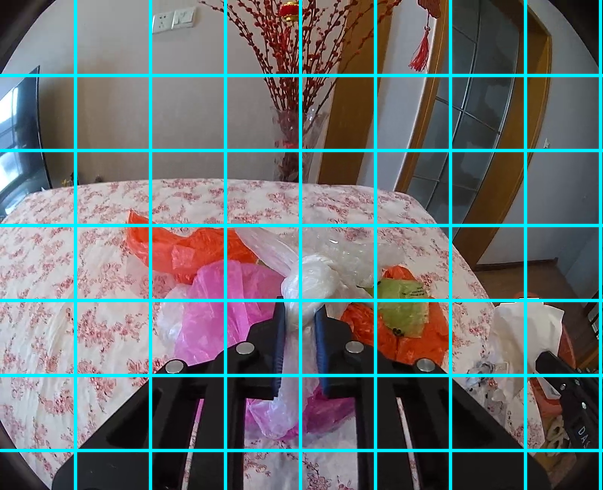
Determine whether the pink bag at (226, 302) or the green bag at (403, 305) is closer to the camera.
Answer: pink bag
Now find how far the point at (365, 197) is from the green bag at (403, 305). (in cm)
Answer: 29.8
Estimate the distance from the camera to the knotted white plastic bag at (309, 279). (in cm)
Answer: 11.2
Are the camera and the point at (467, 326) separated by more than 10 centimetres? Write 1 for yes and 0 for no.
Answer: 1
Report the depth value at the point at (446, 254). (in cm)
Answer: 34.8
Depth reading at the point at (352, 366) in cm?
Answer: 7.0
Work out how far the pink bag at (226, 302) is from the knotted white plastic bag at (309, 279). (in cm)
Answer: 7.1
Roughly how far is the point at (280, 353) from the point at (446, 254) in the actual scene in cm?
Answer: 37.6
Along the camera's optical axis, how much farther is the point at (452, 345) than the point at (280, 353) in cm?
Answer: 13.2
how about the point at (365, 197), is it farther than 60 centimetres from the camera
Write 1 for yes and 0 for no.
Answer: 0
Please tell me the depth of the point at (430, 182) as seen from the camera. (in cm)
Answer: 129.1
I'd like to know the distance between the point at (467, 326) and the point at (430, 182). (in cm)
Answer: 132.6
